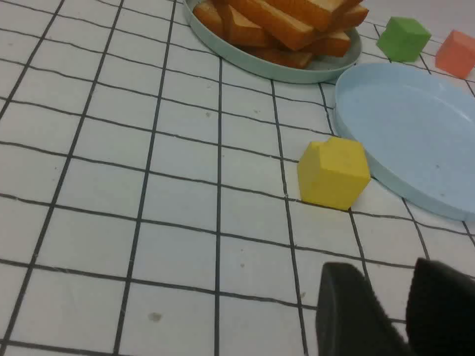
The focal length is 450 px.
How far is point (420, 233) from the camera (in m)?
0.320
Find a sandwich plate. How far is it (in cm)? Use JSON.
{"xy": [326, 67], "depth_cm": 42.9}
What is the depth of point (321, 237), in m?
0.292
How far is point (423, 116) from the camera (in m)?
0.430
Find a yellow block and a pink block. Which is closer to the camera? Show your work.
Yellow block: at (333, 168), depth: about 28.8 cm
Pink block: at (460, 52), depth: about 49.7 cm
Comparison: 28.8 < 49.7
Closer: yellow block
